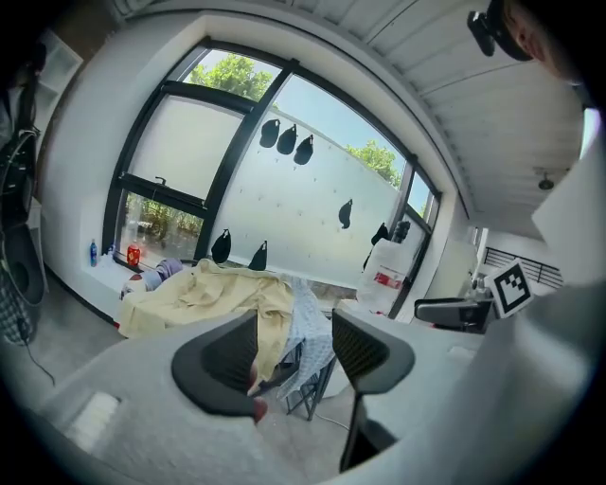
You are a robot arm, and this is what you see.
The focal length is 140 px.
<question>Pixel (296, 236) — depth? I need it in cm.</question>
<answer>118.7 cm</answer>
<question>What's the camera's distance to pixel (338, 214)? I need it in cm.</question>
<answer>126.2 cm</answer>
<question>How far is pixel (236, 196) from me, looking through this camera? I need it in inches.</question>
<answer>38.9 in</answer>
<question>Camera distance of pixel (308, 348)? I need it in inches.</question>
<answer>14.9 in</answer>
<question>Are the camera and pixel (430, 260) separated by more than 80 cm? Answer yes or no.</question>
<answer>yes</answer>
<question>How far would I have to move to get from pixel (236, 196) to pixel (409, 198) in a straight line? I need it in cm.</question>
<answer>196.6 cm</answer>
